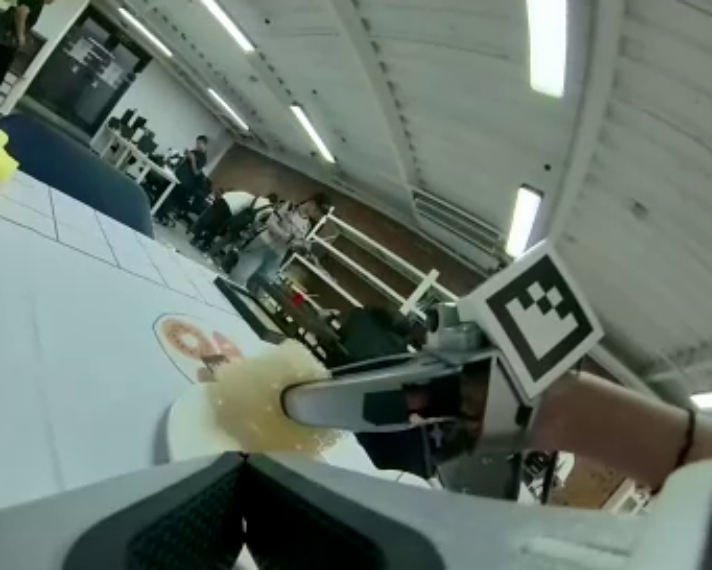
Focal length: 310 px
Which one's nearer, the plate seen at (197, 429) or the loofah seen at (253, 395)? the plate
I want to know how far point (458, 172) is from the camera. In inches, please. about 146.1 in
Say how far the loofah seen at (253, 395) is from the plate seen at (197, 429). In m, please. about 0.048 m
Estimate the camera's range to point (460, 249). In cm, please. about 459.0 cm
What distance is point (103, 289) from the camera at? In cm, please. about 19.7 cm
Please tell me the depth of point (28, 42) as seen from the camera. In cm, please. about 196.0 cm
